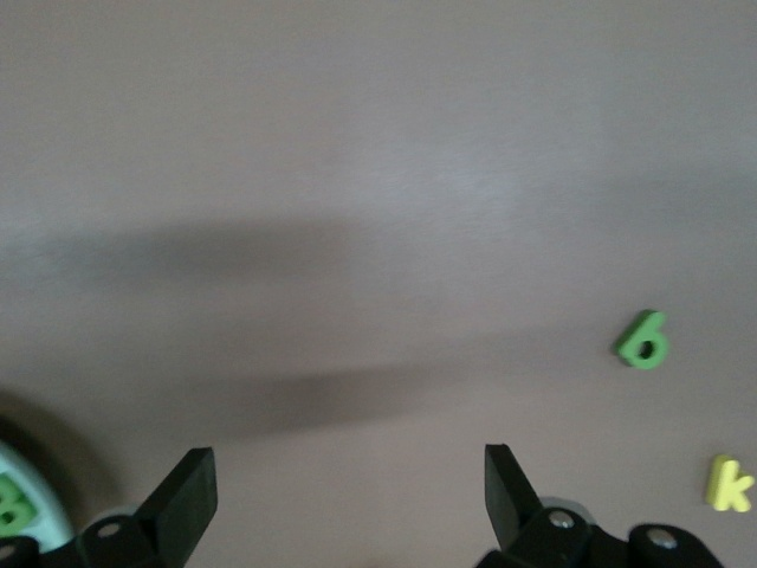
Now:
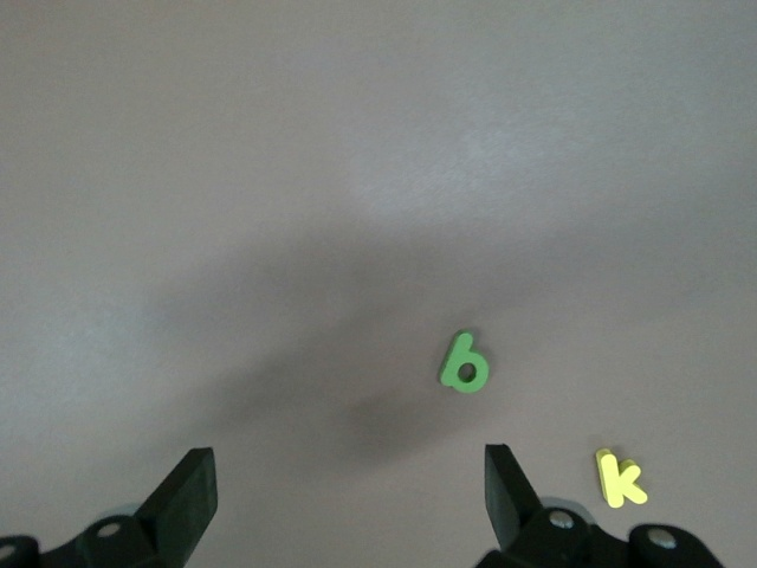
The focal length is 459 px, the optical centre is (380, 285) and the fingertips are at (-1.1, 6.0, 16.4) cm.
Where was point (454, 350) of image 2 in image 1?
[642, 327]
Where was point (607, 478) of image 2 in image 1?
[721, 483]
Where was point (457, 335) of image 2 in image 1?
[646, 313]
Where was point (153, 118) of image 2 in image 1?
out of view
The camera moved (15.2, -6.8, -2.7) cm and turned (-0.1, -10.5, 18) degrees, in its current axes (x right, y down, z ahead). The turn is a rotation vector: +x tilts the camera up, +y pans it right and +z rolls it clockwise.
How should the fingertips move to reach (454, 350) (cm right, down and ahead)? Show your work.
Same point in image 1: (642, 327)
Lens distortion: small
Without the rotation = (642, 327) rotated by (0.1, 10.5, -18) degrees = (767, 223)
Disparity in x = 767 − 454 = 313 px
Pixels from centre = 767 − 380 = 387 px
Depth = (focal length × move right − pixels from centre × move ahead) / disparity = (459 × 15.2 − 387 × (-2.7)) / 313 = (6976.8 − (-1044.9)) / 313 = 8021.7 / 313 = 25.6 cm
Right of the camera = (x − centre x) × depth / focal length = (454 − 380) × 25.6 / 459 = 4.1 cm
Down from the camera = (y − centre y) × depth / focal length = (350 − 285) × 25.6 / 459 = 3.6 cm
Offset = (right, down, depth) − fingertips = (4.1, 3.6, 25.6) − (-1.1, 6.0, 16.4) = (5.2, -2.4, 9.2) cm
Between the fingers? no
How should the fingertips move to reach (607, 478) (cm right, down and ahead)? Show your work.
Same point in image 1: (721, 483)
Lens distortion: small
Without the rotation = (721, 483) rotated by (0.1, 10.5, -18) degrees = (931, 368)
Disparity in x = 931 − 607 = 324 px
Pixels from centre = 931 − 380 = 551 px
Depth = (focal length × move right − pixels from centre × move ahead) / disparity = (459 × 15.2 − 551 × (-2.7)) / 324 = (6976.8 − (-1487.7)) / 324 = 8464.5 / 324 = 26.1 cm
Right of the camera ≈ 13.0 cm
Down from the camera ≈ 11.1 cm
Offset = (right, down, depth) − fingertips = (13.0, 11.1, 26.1) − (-1.1, 6.0, 16.4) = (14.1, 5.1, 9.7) cm
Between the fingers? no
